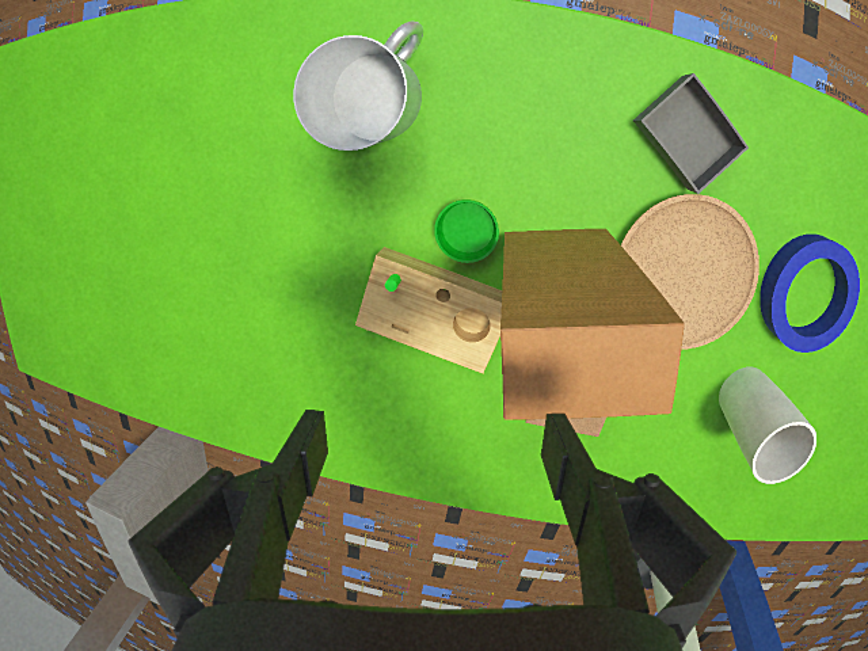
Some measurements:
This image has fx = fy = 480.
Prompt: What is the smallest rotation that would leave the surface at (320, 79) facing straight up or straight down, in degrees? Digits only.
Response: 88

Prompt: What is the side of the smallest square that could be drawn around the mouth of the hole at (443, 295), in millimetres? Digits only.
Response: 12

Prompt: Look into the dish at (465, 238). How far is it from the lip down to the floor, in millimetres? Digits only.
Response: 14

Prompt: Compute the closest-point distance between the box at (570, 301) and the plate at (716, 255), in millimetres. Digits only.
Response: 5

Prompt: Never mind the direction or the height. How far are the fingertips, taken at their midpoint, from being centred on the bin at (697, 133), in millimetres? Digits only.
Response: 200

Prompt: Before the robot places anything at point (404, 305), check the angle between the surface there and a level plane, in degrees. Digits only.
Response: 0

